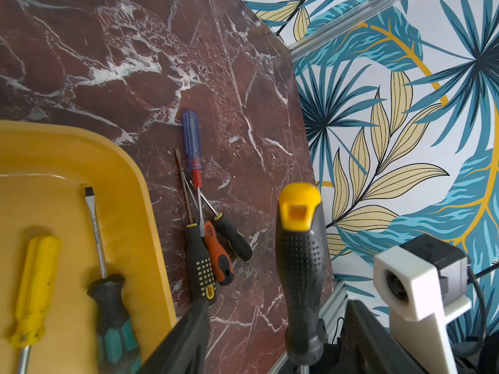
The gripper backs away from the long screwdriver @ x=118, y=345 by moving to the right.
If the robot picked up the long screwdriver @ x=118, y=345, it would carry it to the yellow-capped screwdriver @ x=35, y=292 by moving it to the left in the frame.
The vertical direction in the image that takes the gripper away from the long screwdriver @ x=118, y=345 is up.
